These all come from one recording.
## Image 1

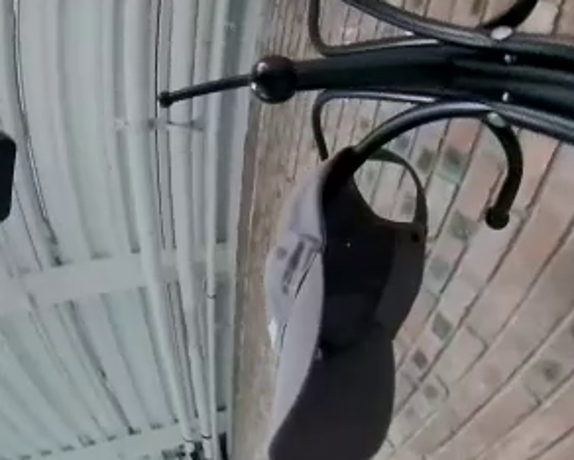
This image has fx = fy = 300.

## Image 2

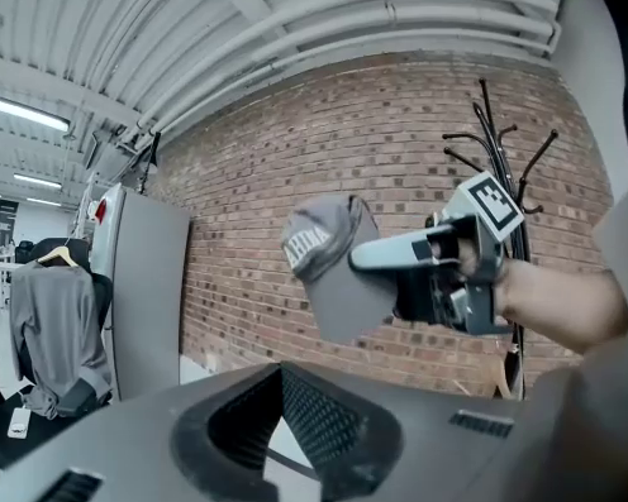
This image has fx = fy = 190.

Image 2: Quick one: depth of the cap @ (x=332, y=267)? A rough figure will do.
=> The distance from the camera to the cap @ (x=332, y=267) comes out to 20 cm.
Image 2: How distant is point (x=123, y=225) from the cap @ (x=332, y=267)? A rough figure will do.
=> The real-world distance between the cap @ (x=332, y=267) and point (x=123, y=225) is approximately 125 cm.
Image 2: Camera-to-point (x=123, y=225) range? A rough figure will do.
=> From the look of it, point (x=123, y=225) is 77 cm from the camera.
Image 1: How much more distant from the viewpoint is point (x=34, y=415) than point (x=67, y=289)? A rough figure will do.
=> The front-to-back separation from point (x=67, y=289) back to point (x=34, y=415) is 26 cm.
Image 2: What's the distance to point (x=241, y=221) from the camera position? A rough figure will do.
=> Point (x=241, y=221) appears at a camera distance of 112 cm.
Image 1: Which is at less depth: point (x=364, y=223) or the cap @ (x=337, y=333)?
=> Between point (x=364, y=223) and the cap @ (x=337, y=333), the one closer to the camera is the cap @ (x=337, y=333).
